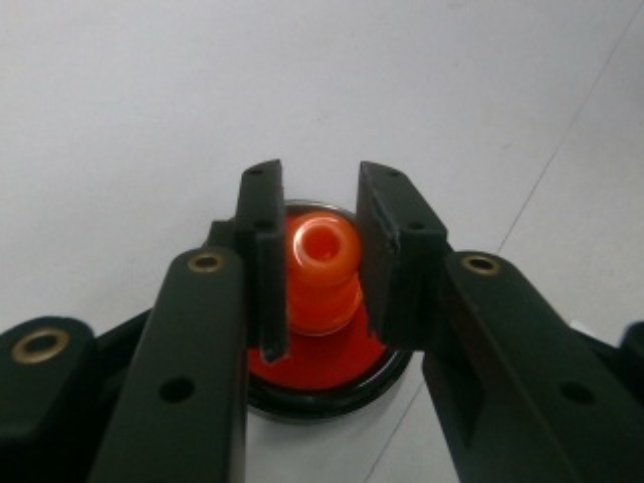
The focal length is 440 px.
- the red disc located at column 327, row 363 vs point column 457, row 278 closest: point column 457, row 278
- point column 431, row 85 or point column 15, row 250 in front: point column 15, row 250
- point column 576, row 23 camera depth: 259mm
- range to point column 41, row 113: 163mm
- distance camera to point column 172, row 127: 169mm
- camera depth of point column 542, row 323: 63mm
